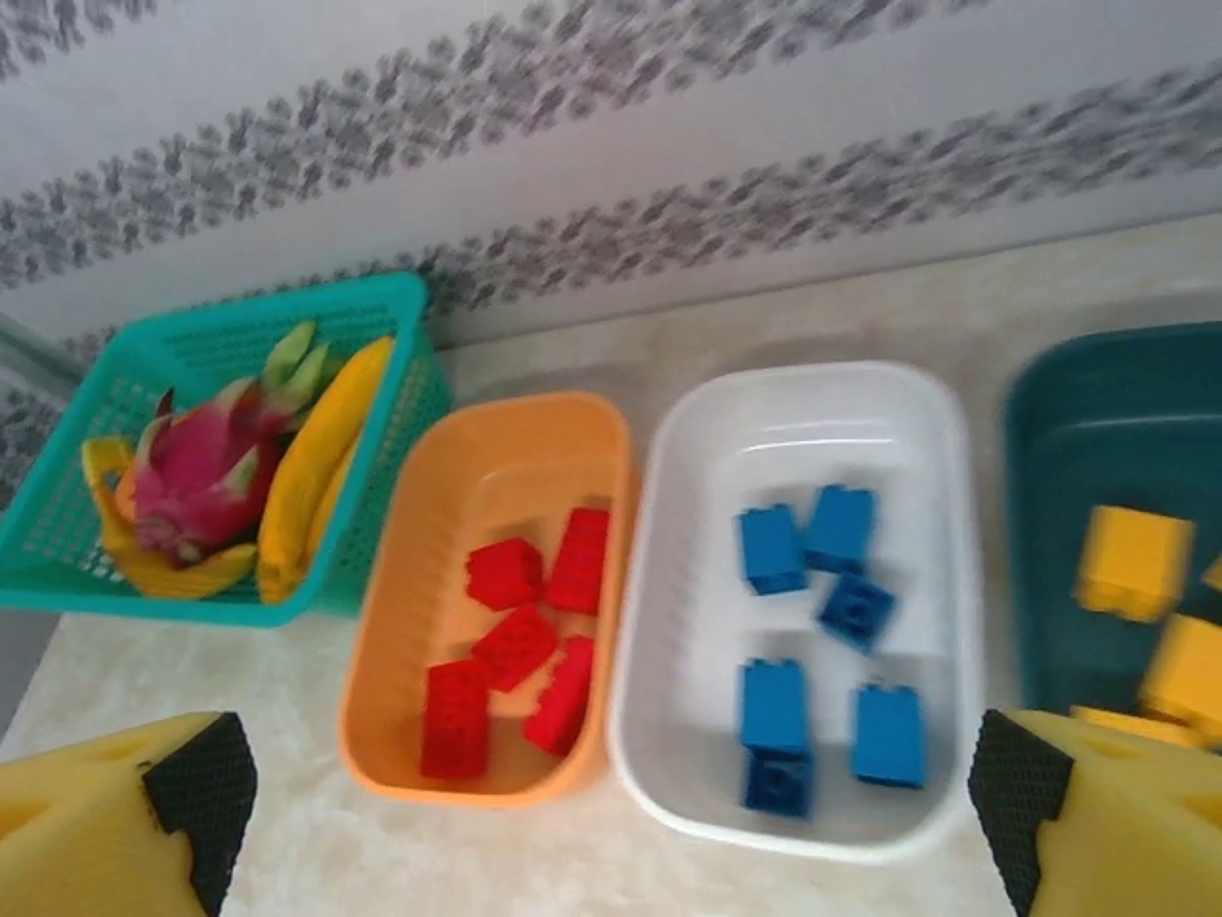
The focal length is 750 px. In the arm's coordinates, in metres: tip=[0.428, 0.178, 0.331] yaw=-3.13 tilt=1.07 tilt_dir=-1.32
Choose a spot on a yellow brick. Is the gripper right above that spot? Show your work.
Yellow brick: pixel (1135, 554)
Going straight down, the gripper lands at: (881, 892)
Error right in the picture: about 0.140 m
Error up in the picture: about 0.129 m
Picture right, in the arm's axes = (cos(yaw), sin(yaw)) = (cos(-3.13), sin(-3.13)) = (-1.000, -0.012)
Picture up, in the arm's axes = (-sin(yaw), cos(yaw)) = (0.012, -1.000)
Move = error right * picture right + error up * picture up = 0.140 * (-1.000, -0.012) + 0.129 * (0.012, -1.000) = (-0.138, -0.131) m
Target = tip + move = (0.428, 0.178) + (-0.138, -0.131) = (0.290, 0.047) m
Distance to move = sqrt((-0.138)^2 + (-0.131)^2) = 0.190 m
Lined up (within 0.02 m)? 0.190 >= 0.02, so no
